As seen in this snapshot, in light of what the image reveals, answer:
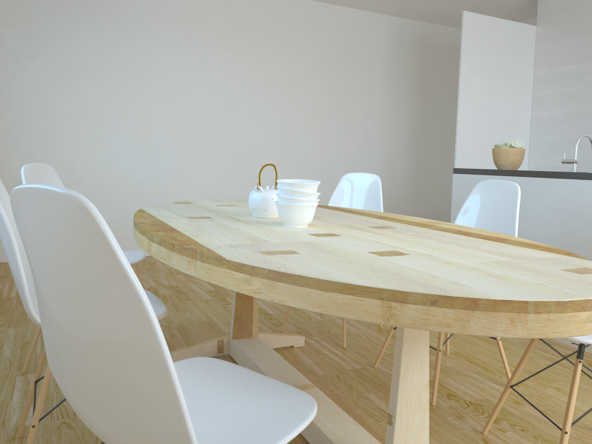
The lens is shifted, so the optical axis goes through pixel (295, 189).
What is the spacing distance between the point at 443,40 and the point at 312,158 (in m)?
2.34

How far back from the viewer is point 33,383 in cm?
167

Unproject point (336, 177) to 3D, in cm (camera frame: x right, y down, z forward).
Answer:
(45, -14, 579)

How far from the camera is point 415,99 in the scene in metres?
6.20

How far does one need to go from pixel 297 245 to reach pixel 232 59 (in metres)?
4.15

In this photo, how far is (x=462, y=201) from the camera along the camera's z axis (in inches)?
139

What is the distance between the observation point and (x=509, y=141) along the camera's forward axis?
506 cm

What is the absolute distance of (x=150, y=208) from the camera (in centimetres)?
218

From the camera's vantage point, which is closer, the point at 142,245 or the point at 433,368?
the point at 142,245

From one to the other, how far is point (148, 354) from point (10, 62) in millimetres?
4465

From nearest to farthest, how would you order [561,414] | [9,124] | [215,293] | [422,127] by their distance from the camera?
1. [561,414]
2. [215,293]
3. [9,124]
4. [422,127]

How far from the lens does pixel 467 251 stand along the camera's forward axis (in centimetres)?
136

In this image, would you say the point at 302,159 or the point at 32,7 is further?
the point at 302,159

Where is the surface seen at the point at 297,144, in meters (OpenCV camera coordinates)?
(0.02, -0.49, 5.56)

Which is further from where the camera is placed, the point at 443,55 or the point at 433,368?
the point at 443,55

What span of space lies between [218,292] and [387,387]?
175 centimetres

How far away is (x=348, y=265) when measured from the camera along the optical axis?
111 cm

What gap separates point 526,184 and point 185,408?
9.33ft

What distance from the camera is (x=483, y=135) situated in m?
4.90

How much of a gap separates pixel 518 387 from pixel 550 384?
165 mm

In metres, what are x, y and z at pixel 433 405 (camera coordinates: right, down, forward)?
(0.55, 0.86, 2.03)

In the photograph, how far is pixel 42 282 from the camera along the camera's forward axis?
2.60 ft

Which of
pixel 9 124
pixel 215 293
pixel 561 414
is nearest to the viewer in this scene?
pixel 561 414
